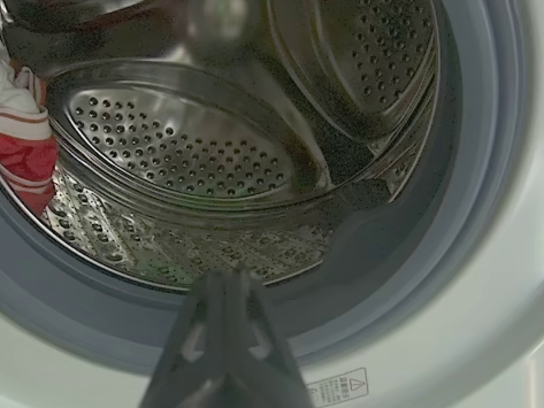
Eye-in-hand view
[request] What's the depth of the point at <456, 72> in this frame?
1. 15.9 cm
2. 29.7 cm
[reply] 2. 29.7 cm
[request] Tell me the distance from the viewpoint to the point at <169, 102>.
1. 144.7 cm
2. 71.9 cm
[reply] 2. 71.9 cm
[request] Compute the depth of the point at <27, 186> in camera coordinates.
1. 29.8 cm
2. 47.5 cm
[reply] 2. 47.5 cm
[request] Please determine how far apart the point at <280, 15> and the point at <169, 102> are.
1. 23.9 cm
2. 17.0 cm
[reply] 2. 17.0 cm
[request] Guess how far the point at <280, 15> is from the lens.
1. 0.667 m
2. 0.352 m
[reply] 1. 0.667 m
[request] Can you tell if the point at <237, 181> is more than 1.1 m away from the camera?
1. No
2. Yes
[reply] 1. No
